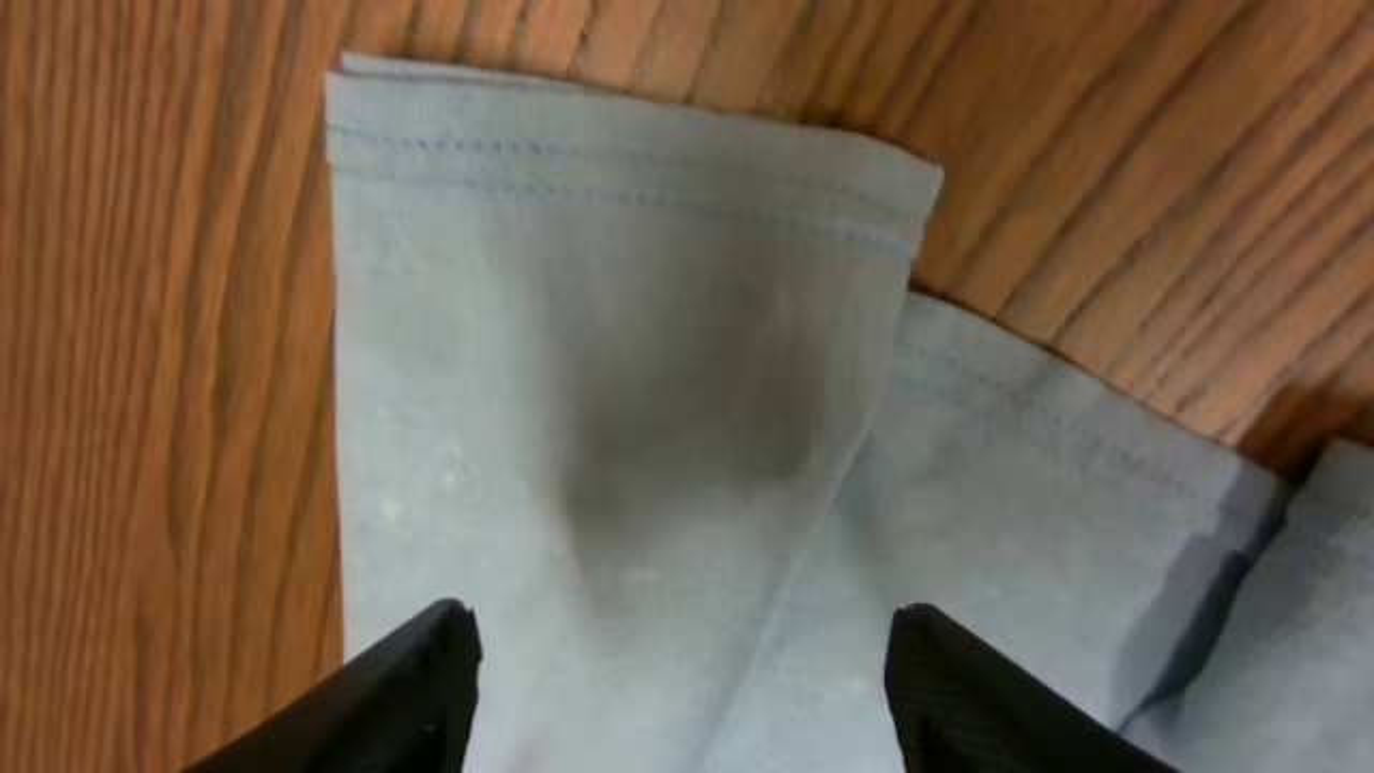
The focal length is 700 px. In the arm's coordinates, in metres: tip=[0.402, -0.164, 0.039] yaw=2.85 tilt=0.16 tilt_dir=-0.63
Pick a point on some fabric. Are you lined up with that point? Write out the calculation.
Fabric: pixel (698, 449)
Going straight down, the gripper lands at: (714, 481)
Gap right in the image ≈ -0.003 m
Gap up in the image ≈ 0.006 m
Image right, in the arm's axes = (cos(yaw), sin(yaw)) = (cos(2.85), sin(2.85)) = (-0.958, 0.287)
Image up, in the arm's axes = (-sin(yaw), cos(yaw)) = (-0.287, -0.958)
Move = gap right × image right + gap up × image up = -0.003 × (-0.958, 0.287) + 0.006 × (-0.287, -0.958) = (0.001, -0.007) m
New position = tip + move = (0.402, -0.164) + (0.001, -0.007) = (0.403, -0.171) m
Distance to move = √(0.001² + (-0.007)²) = 0.007 m
Lined up (within 0.02 m)? 0.007 < 0.02, so yes
